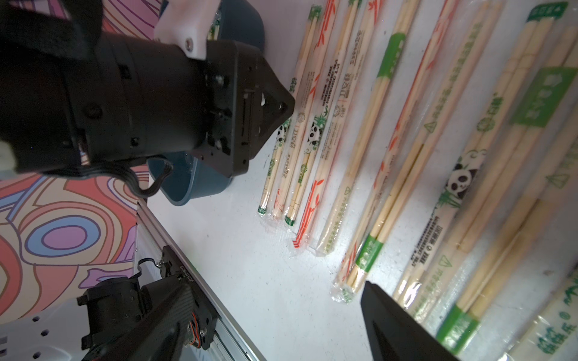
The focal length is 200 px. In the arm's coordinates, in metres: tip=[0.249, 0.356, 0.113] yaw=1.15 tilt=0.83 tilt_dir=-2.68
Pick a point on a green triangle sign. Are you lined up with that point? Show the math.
Green triangle sign: pixel (444, 262)
Going straight down, the gripper lands at: (353, 250)
Gap right in the picture ≈ 0.057 m
Gap up in the picture ≈ 0.002 m
Picture right, in the arm's axes = (cos(yaw), sin(yaw)) = (cos(1.15), sin(1.15)) = (0.408, 0.913)
Picture up, in the arm's axes = (-sin(yaw), cos(yaw)) = (-0.913, 0.408)
Move = gap right × picture right + gap up × picture up = 0.057 × (0.408, 0.913) + 0.002 × (-0.913, 0.408) = (0.021, 0.053) m
New position = tip + move = (0.249, 0.356) + (0.021, 0.053) = (0.270, 0.409) m
Distance to move = √(0.021² + 0.053²) = 0.057 m
Lined up (within 0.02 m)? 0.057 ≥ 0.02, so no
